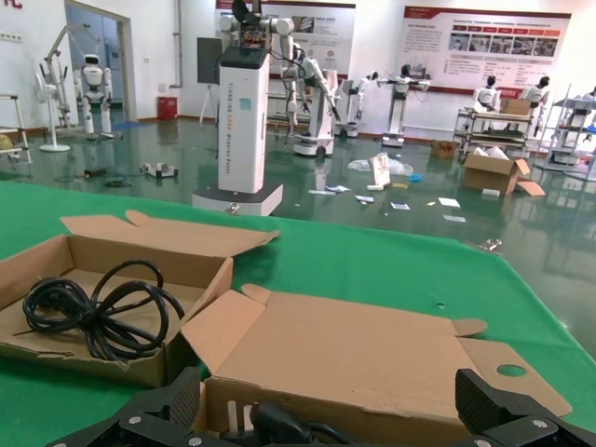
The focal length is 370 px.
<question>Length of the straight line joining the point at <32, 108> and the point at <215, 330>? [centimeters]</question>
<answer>564.7 centimeters.</answer>
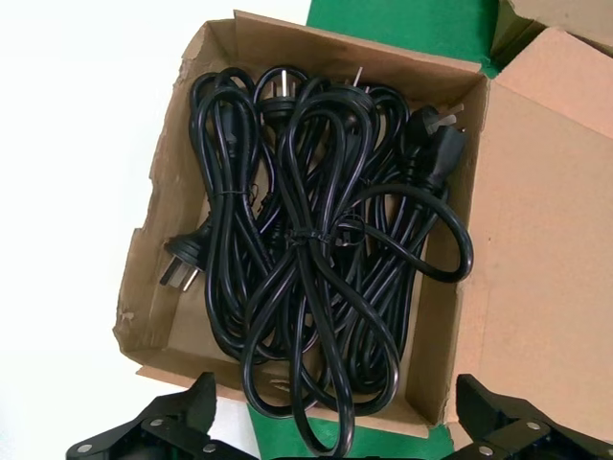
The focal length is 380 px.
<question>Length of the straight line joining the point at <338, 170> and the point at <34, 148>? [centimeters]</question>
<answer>23.5 centimeters.</answer>
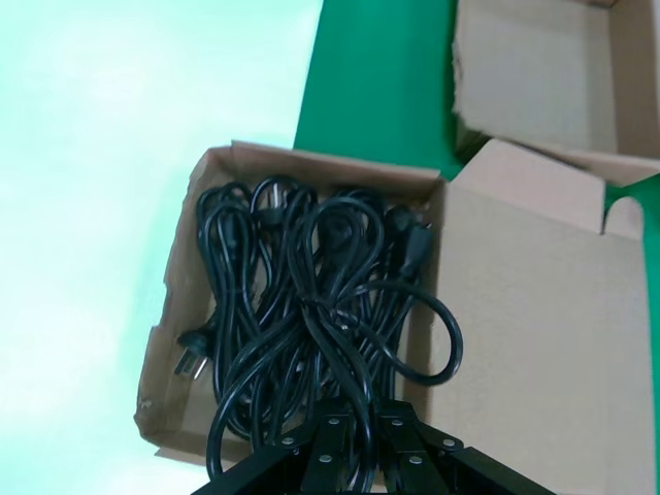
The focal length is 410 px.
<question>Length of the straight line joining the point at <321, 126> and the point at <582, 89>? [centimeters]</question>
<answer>29.8 centimeters.</answer>
